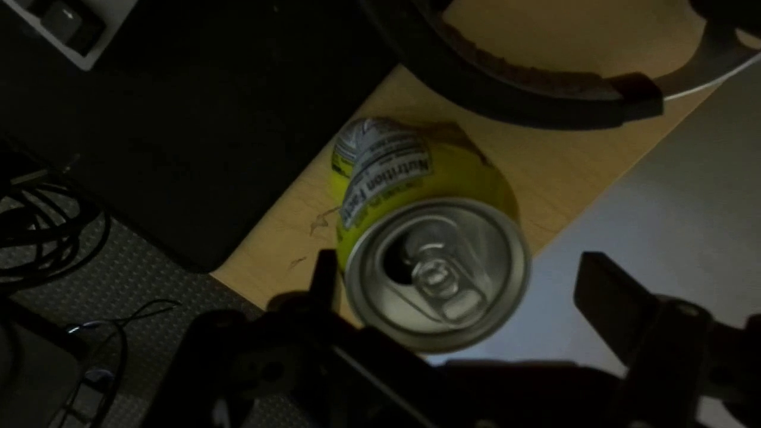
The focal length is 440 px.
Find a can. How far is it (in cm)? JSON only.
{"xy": [434, 256], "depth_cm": 13.4}
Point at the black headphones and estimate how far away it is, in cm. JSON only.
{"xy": [521, 96], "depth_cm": 17.4}
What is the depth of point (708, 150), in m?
0.664
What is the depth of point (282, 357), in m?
0.113
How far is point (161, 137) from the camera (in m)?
0.233
